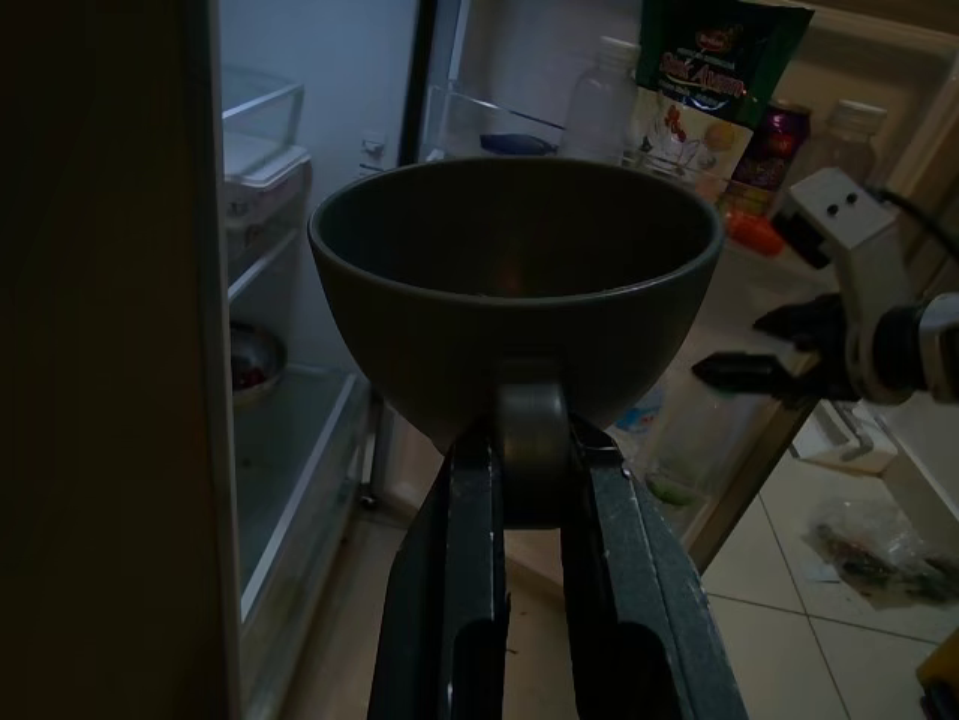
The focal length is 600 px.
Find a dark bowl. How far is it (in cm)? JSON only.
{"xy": [460, 269], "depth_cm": 19.2}
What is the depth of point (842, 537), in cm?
110.4
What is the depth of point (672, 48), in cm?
50.9
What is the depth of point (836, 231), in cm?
29.9
